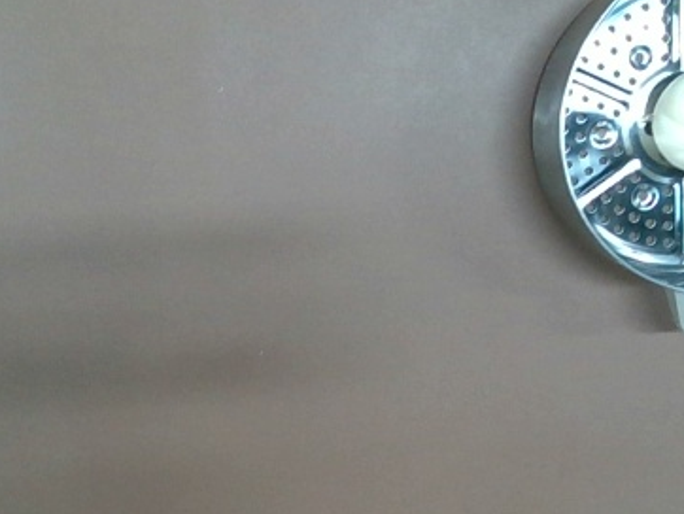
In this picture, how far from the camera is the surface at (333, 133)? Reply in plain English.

I'd estimate 23 in.

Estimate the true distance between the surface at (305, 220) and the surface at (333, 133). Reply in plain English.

Looks like 3 in.

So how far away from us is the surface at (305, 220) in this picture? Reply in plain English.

About 23 in.

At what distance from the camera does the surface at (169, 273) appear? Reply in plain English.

It's roughly 24 in from the lens.

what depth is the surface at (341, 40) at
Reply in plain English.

About 22 in.

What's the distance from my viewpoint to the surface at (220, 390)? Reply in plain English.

The depth is 24 in.

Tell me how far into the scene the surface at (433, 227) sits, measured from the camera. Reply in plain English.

About 23 in.

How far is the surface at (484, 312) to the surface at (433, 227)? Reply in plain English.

Somewhere around 3 in.

